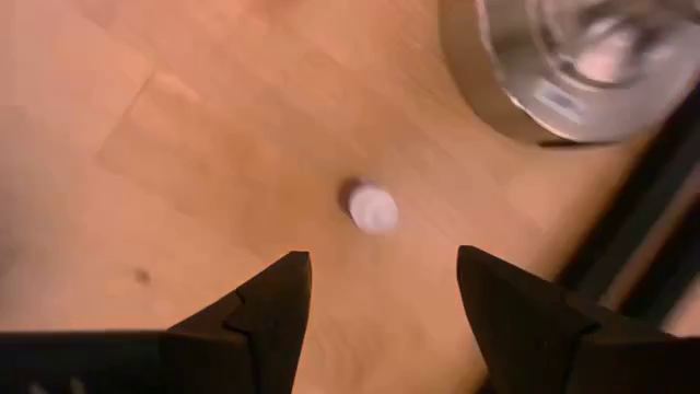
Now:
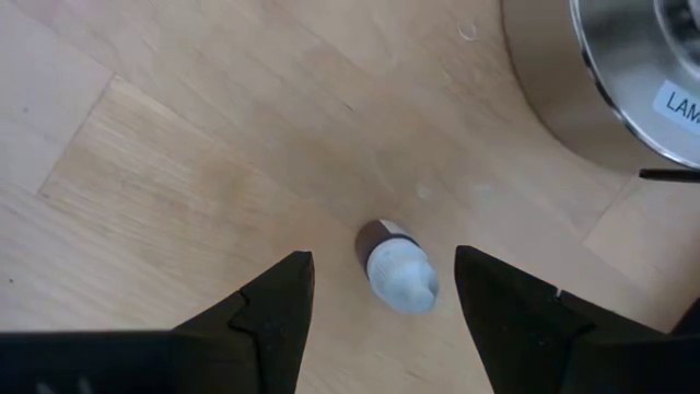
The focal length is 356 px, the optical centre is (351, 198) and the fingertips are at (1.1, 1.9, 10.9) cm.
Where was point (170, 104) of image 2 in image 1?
[199, 91]
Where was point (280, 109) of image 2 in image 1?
[282, 96]
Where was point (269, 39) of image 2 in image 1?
[274, 43]
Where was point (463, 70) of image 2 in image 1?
[413, 67]
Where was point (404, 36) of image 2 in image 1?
[370, 41]
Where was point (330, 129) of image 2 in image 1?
[320, 111]
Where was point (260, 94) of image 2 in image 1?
[268, 84]
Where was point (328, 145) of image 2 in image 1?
[318, 122]
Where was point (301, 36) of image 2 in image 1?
[297, 41]
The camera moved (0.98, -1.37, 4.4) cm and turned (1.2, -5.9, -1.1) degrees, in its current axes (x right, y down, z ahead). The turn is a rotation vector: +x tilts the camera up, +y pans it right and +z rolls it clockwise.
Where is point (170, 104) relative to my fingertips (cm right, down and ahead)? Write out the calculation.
Same point in image 1: (199, 91)
Lens distortion: small
With the camera's turn undone = (199, 91) rotated by (-1.2, 5.9, 1.1) degrees = (243, 100)
Disparity in x = 243 - 170 = 73 px
Pixels from centre = 243 - 351 = -108 px
Depth = (focal length * move right - pixels from centre * move ahead) / disparity = (356 * 0.98 - (-108) * 4.4) / 73 = (348.88 - (-475.2)) / 73 = 824.08 / 73 = 11.3 cm
Right of the camera = (x - centre x) * depth / focal length = (170 - 351) * 11.3 / 356 = -5.7 cm
Down from the camera = (y - centre y) * depth / focal length = (104 - 198) * 11.3 / 356 = -3.0 cm
From the fingertips = (right, down, depth) - fingertips = (-5.7, -3.0, 11.3) - (1.1, 1.9, 10.9) = (-6.8, -4.9, 0.4) cm
Would the fingertips close on that exact spot? no
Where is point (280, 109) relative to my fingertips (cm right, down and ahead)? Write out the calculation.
Same point in image 1: (282, 96)
Lens distortion: small
With the camera's turn undone = (282, 96) rotated by (-1.2, 5.9, 1.1) degrees = (322, 104)
Disparity in x = 322 - 280 = 42 px
Pixels from centre = 322 - 351 = -29 px
Depth = (focal length * move right - pixels from centre * move ahead) / disparity = (356 * 0.98 - (-29) * 4.4) / 42 = (348.88 - (-127.6)) / 42 = 476.48 / 42 = 11.3 cm
Right of the camera = (x - centre x) * depth / focal length = (280 - 351) * 11.3 / 356 = -2.3 cm
Down from the camera = (y - centre y) * depth / focal length = (109 - 198) * 11.3 / 356 = -2.8 cm
From the fingertips = (right, down, depth) - fingertips = (-2.3, -2.8, 11.3) - (1.1, 1.9, 10.9) = (-3.4, -4.7, 0.4) cm
Would the fingertips close on that exact spot? no
